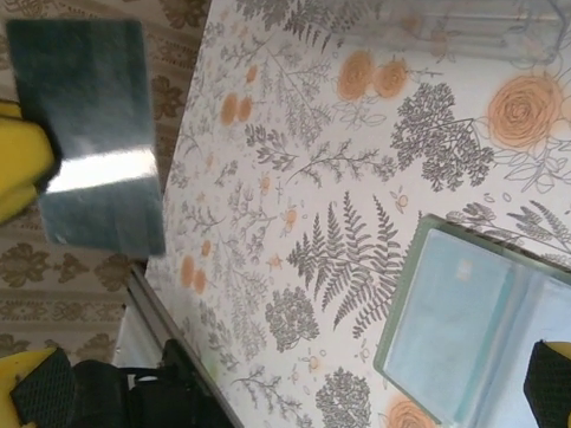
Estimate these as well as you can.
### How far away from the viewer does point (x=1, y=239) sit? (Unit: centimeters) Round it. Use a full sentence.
From where the picture was taken, point (x=1, y=239) is about 64 cm away.

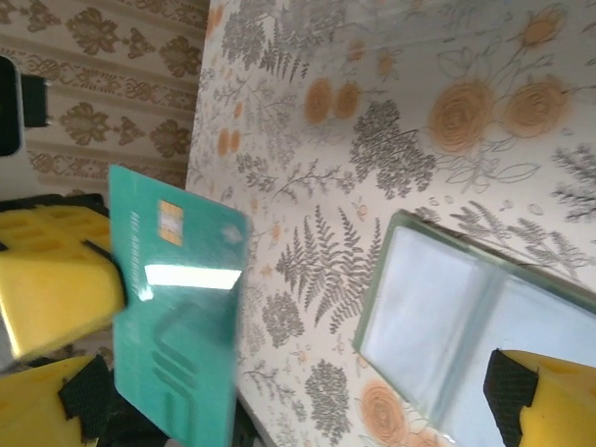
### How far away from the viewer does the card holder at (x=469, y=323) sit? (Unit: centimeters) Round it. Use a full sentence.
From where the picture was taken, the card holder at (x=469, y=323) is about 20 cm away.

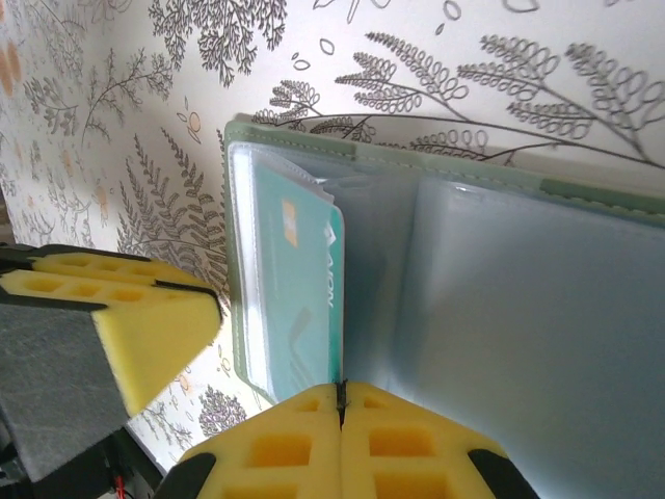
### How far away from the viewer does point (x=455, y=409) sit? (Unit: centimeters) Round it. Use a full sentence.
From where the picture was taken, point (x=455, y=409) is about 10 cm away.

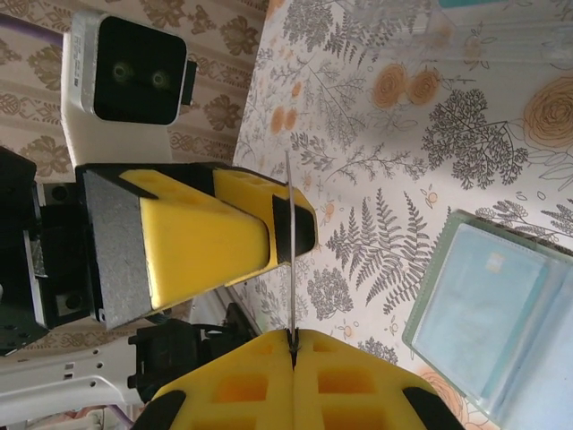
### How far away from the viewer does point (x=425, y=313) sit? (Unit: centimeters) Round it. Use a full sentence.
From where the picture was taken, point (x=425, y=313) is about 24 cm away.

